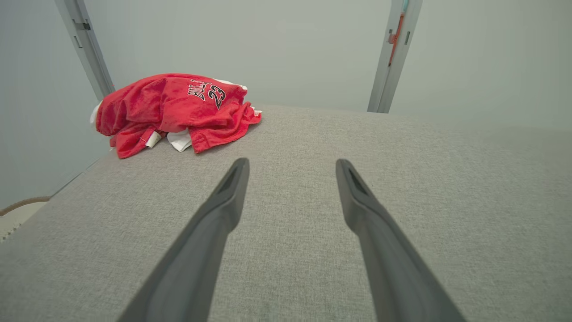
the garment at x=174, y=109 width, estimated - 120 mm
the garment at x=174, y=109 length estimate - 260 mm
